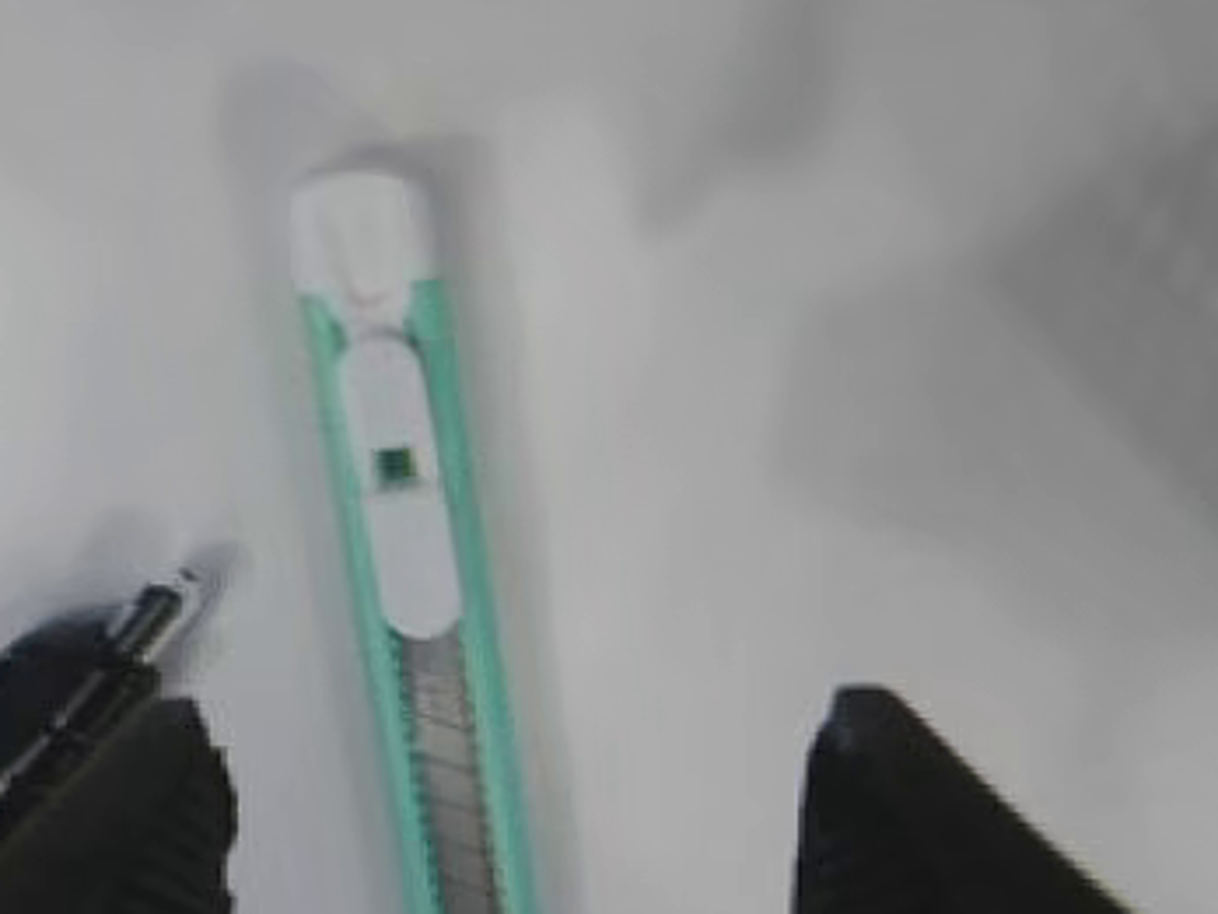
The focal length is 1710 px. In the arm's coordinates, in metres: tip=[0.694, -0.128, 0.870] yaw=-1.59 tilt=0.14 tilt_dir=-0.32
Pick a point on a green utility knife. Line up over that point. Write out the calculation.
Green utility knife: pixel (379, 323)
Where the gripper would land: (467, 440)
Error right in the picture: about -0.009 m
Error up in the picture: about 0.013 m
Picture right, in the arm's axes = (cos(yaw), sin(yaw)) = (cos(-1.59), sin(-1.59)) = (-0.019, -1.000)
Picture up, in the arm's axes = (-sin(yaw), cos(yaw)) = (1.000, -0.019)
Move = error right * picture right + error up * picture up = -0.009 * (-0.019, -1.000) + 0.013 * (1.000, -0.019) = (0.013, 0.009) m
Target = tip + move = (0.694, -0.128) + (0.013, 0.009) = (0.707, -0.119) m
Distance to move = sqrt(0.013^2 + 0.009^2) = 0.016 m
Lined up to begin with (within 0.02 m)? 0.016 < 0.02, so yes
